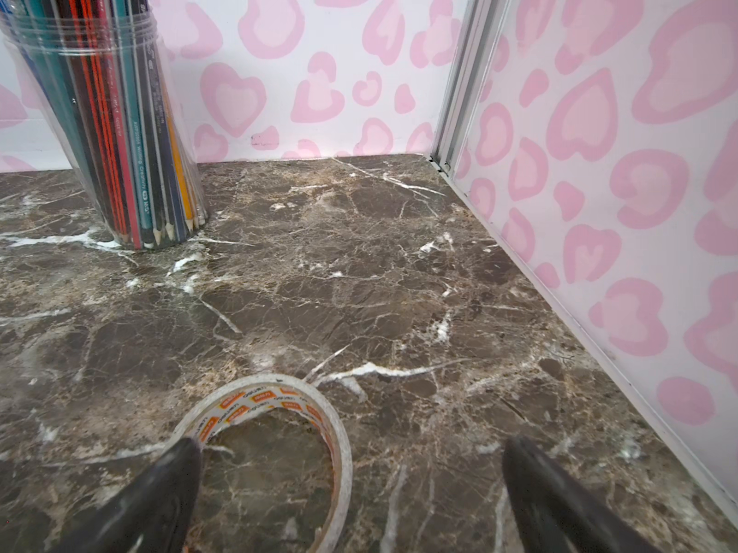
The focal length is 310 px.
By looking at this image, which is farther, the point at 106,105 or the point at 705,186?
the point at 705,186

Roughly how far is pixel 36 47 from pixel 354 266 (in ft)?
0.760

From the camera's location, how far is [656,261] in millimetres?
266

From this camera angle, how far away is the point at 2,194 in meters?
0.282

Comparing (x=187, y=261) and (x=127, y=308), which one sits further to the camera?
(x=187, y=261)

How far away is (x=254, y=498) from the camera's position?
150 mm

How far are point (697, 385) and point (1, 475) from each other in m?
0.444

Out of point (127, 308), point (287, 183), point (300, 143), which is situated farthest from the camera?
point (300, 143)

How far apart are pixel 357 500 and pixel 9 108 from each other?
1.594 feet

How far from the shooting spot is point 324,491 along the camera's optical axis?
157 mm

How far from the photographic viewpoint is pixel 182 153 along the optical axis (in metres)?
0.240

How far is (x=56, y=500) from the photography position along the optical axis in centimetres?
13.9

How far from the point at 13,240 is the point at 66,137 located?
0.398ft

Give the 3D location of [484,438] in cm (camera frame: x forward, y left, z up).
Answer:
(18.7, -6.7, -9.0)

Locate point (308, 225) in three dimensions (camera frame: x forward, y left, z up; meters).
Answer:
(0.304, 0.061, 0.047)

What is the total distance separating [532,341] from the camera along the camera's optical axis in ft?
0.794

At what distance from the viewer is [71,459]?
0.150m

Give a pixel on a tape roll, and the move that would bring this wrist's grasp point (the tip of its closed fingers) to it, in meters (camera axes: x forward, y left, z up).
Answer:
(284, 420), offset (0.083, 0.042, -0.028)
